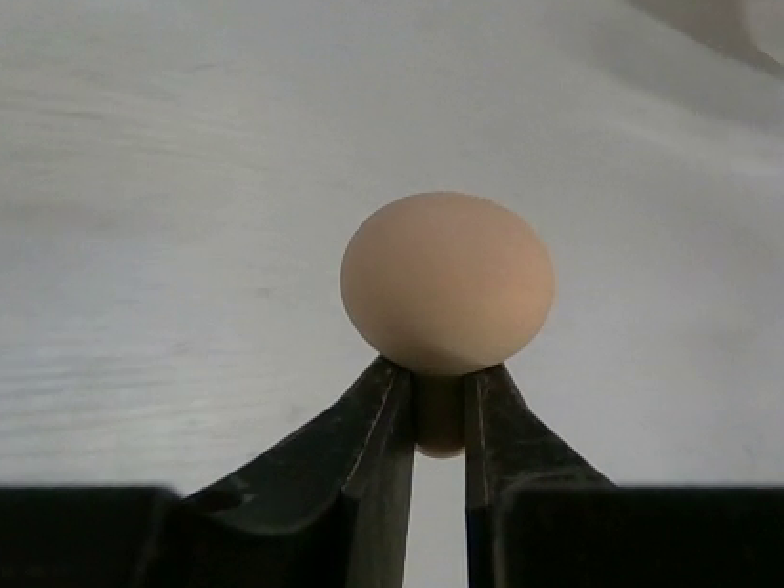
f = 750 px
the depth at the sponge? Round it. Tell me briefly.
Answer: Close to 5 inches.
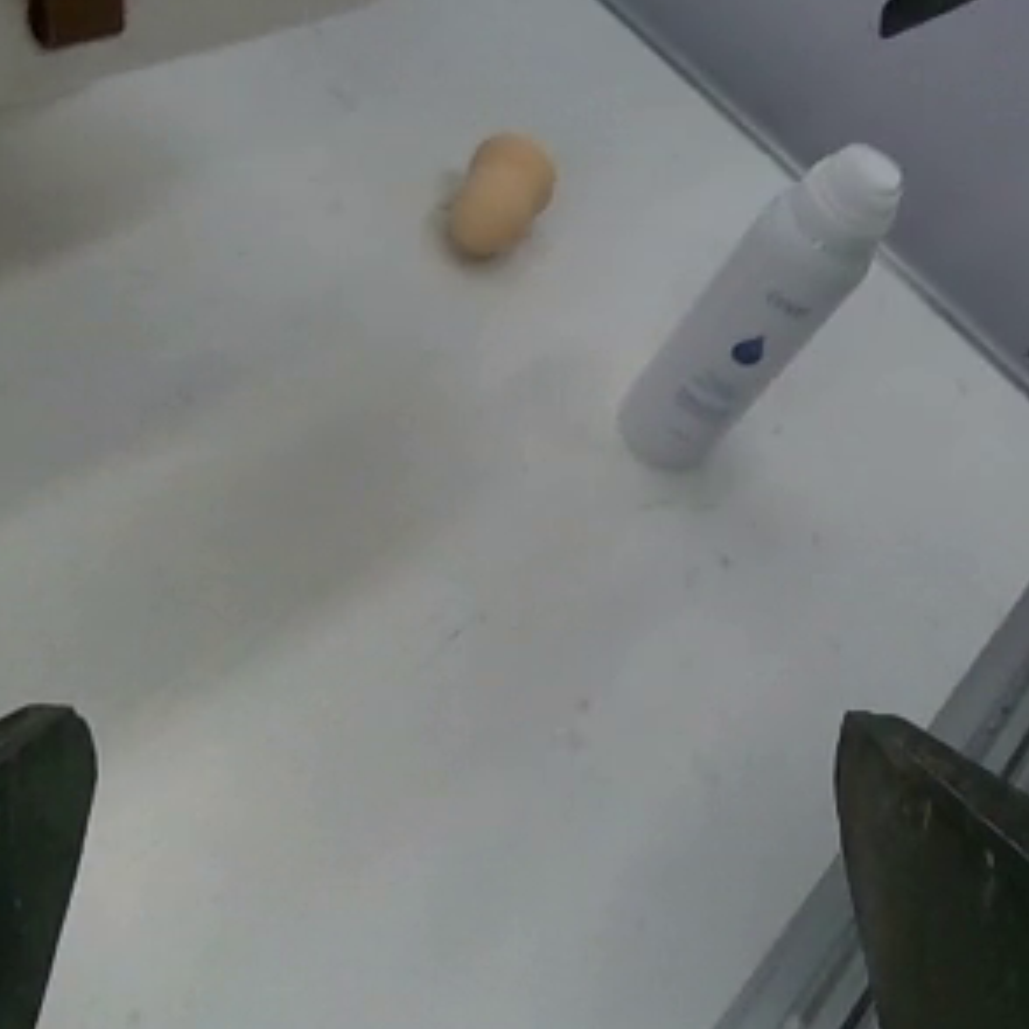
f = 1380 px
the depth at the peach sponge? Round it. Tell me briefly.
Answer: Close to 22 inches.
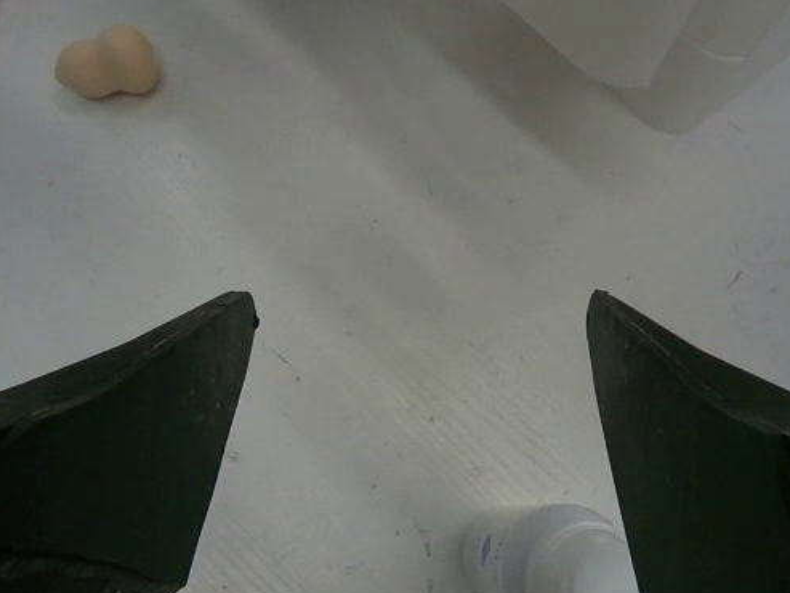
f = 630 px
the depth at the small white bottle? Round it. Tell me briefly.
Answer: Close to 7 inches.
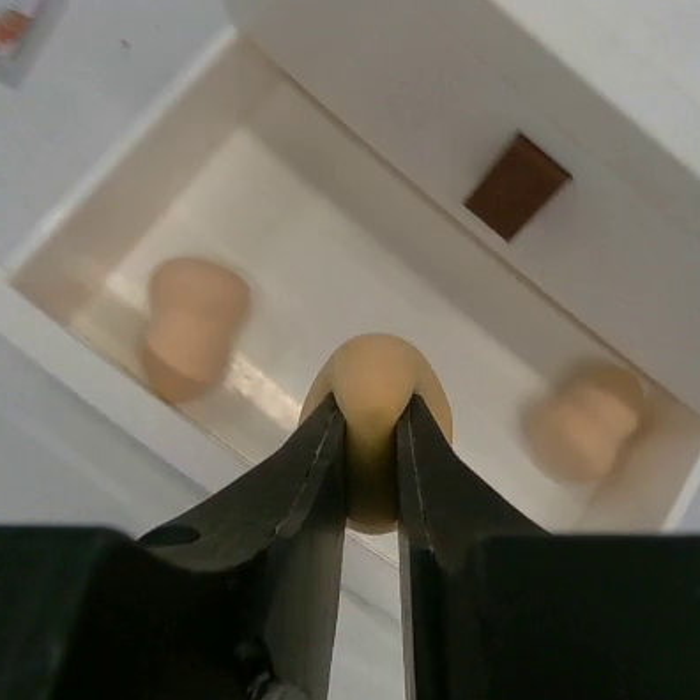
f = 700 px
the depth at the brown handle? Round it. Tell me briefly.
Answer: Close to 8 inches.
